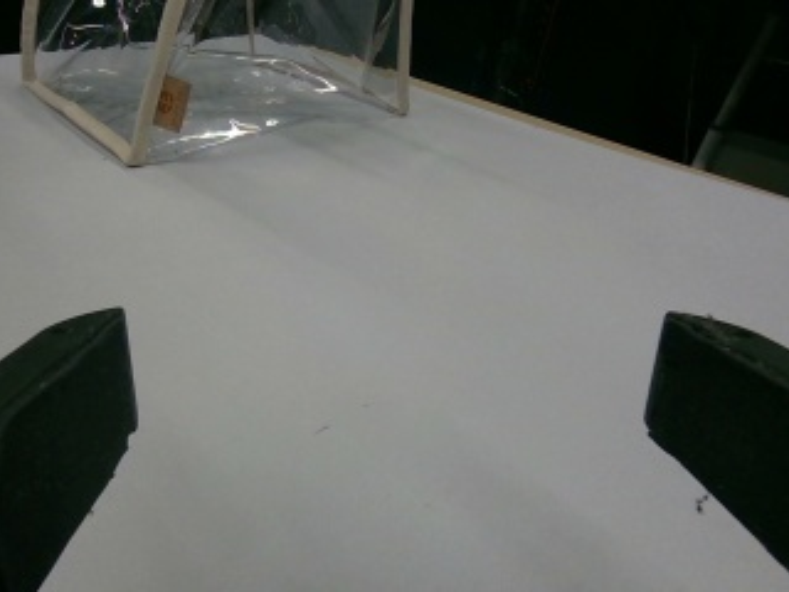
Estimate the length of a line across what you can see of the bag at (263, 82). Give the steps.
Physical size ≈ 31.5 cm
Edges: (25, 82), (405, 82)
Size in the image = 405 - 25 = 380 px
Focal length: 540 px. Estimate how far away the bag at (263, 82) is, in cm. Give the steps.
Distance from the camera = focal length · physical size / size in the image = 540 · 31.5 / 380 = 44.8 cm
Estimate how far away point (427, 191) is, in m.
0.349
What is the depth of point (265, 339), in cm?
21.6
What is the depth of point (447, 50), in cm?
198.0
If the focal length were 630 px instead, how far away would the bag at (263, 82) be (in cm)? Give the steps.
Distance from the camera = focal length · physical size / size in the image = 630 · 31.5 / 380 = 52.2 cm
